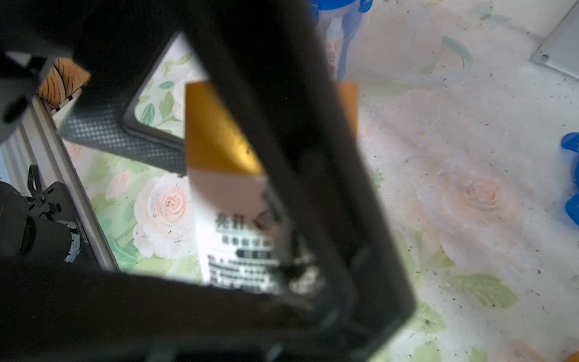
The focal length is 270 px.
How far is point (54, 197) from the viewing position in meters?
0.38

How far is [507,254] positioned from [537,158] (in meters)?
0.11

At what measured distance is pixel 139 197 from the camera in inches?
14.59

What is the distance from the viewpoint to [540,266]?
0.28 m

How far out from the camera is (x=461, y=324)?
0.28m

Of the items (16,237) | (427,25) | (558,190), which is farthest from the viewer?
(427,25)

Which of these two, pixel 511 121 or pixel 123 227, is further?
pixel 123 227

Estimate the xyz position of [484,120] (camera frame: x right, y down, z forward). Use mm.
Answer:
(225, -66, 334)

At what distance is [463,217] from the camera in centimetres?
30.4

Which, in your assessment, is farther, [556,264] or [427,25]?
[427,25]

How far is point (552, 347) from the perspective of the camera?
26.2 centimetres

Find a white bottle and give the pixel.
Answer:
[230, 225]

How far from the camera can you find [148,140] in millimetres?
96

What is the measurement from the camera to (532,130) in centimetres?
32.3

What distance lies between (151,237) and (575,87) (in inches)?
20.91

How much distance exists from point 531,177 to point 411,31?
8.79 inches

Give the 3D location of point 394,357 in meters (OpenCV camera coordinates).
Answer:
(0.100, 0.159, 0.274)

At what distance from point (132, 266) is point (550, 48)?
558 millimetres
